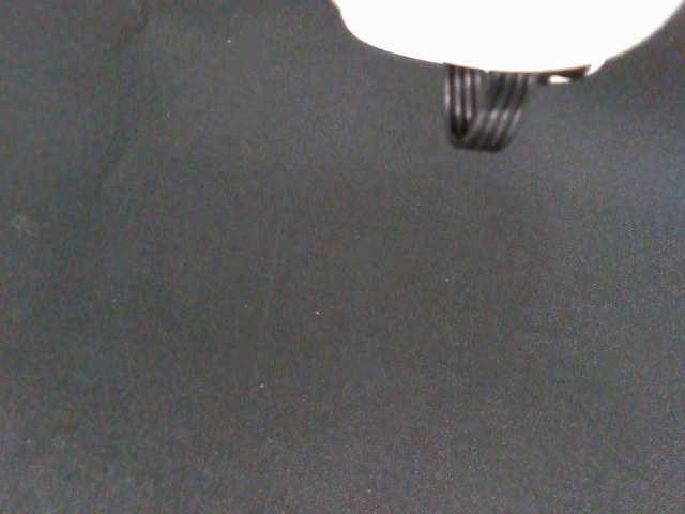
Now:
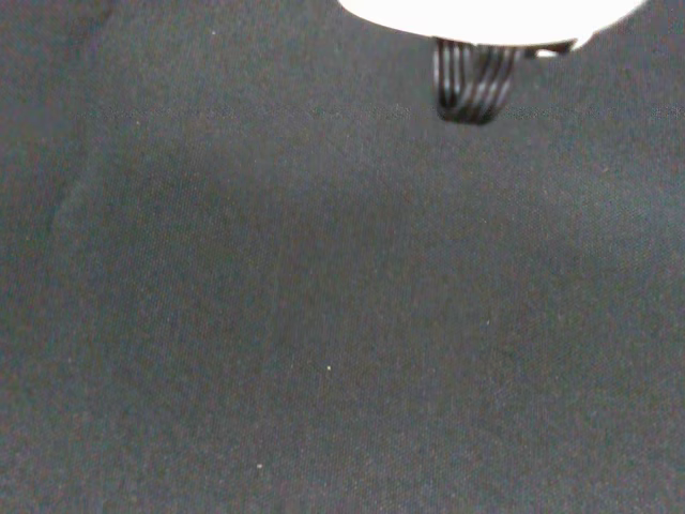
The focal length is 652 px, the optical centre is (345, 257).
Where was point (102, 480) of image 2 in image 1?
[137, 394]
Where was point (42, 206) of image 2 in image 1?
[91, 179]
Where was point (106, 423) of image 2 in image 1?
[141, 350]
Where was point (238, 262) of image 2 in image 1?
[246, 227]
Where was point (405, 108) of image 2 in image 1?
[384, 105]
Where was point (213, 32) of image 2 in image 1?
[229, 40]
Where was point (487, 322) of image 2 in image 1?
[446, 279]
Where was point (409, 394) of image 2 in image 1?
[381, 335]
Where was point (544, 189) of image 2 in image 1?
[497, 172]
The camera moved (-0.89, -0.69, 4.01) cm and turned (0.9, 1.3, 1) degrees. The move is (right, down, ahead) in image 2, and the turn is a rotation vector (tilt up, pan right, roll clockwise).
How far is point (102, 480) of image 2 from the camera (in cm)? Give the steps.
In image 1: (137, 394)
Lens distortion: small
With the camera's turn undone = (137, 394) rotated by (-0.9, -1.3, -1) degrees = (122, 410)
Disparity in y = 410 - 480 = -70 px
Pixels from centre = 410 - 257 = 153 px
Depth = (focal length * move down - pixels from centre * move ahead) / disparity = (652 * (-0.69) - 153 * 4.01) / (-70) = (-449.88 - 613.53) / (-70) = -1063.41 / (-70) = 15.2 cm
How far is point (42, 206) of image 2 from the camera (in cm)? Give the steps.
In image 1: (91, 179)
Lens distortion: small
With the camera's turn undone = (91, 179) rotated by (-0.9, -1.3, -1) degrees = (73, 193)
Disparity in x = 73 - 42 = 31 px
Pixels from centre = 73 - 345 = -272 px
Depth = (focal length * move right - pixels from centre * move ahead) / disparity = (652 * (-0.89) - (-272) * 4.01) / 31 = (-580.28 - (-1090.72)) / 31 = 510.44 / 31 = 16.5 cm
